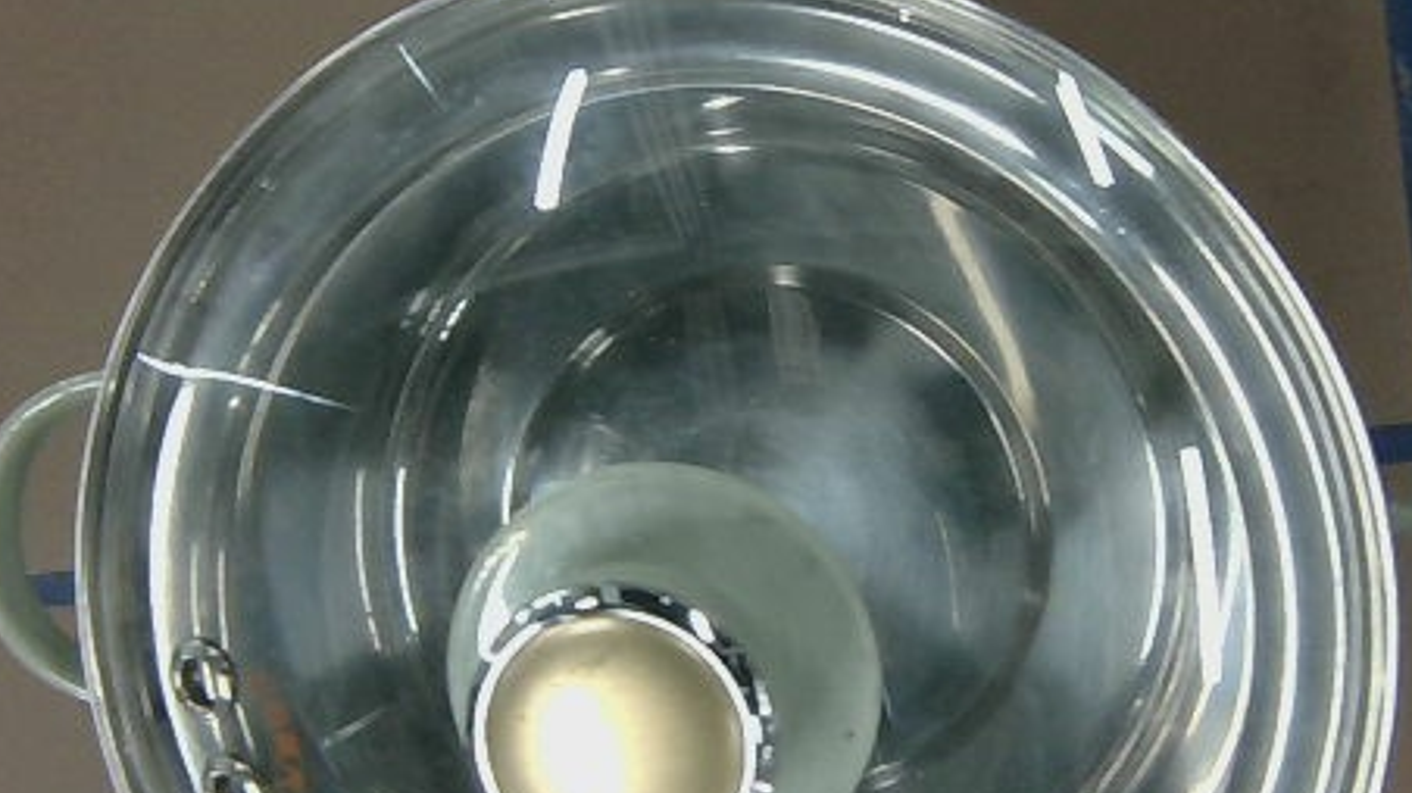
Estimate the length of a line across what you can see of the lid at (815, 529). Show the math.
Actual span ~ 24.0 cm
Endpoints: (82, 529), (1379, 529)
Apparent span = 1379 - 82 = 1297 px
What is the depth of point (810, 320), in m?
0.345
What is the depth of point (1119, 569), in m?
0.331
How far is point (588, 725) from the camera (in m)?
0.202
